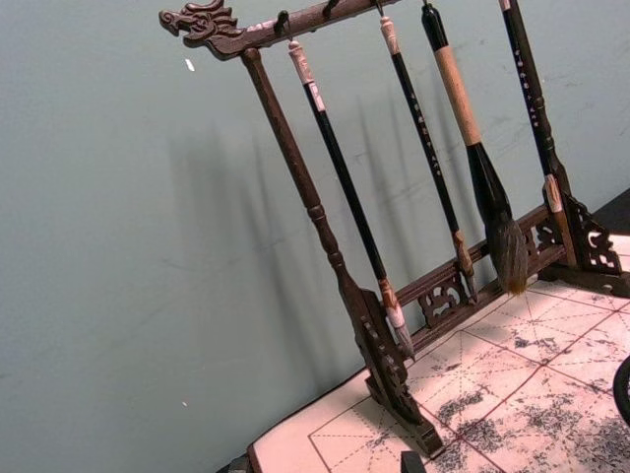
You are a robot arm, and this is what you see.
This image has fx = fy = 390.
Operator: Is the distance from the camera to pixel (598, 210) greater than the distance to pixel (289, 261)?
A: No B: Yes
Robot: B
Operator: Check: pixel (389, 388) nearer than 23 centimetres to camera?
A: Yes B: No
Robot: B
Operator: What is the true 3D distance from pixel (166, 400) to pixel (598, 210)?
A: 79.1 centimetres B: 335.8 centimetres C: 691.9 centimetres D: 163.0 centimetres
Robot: A
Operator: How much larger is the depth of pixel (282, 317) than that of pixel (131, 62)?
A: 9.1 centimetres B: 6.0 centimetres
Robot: A
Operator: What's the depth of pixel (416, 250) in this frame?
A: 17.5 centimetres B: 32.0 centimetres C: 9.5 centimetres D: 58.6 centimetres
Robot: D
